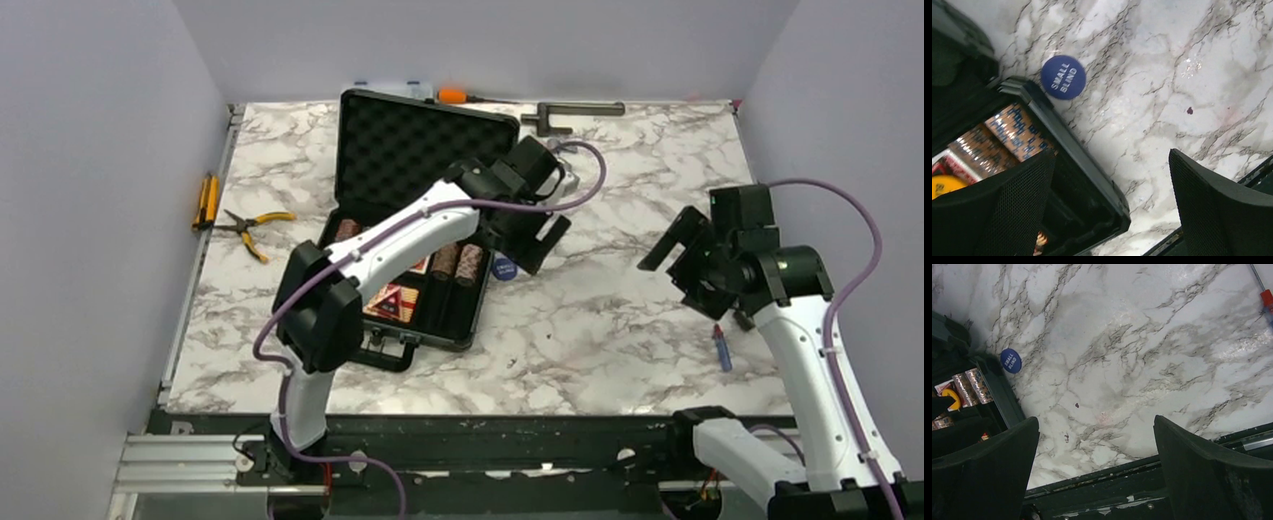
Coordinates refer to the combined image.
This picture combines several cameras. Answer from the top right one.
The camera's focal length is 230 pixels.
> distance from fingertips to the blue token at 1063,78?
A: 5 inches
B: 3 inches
A: 5 inches
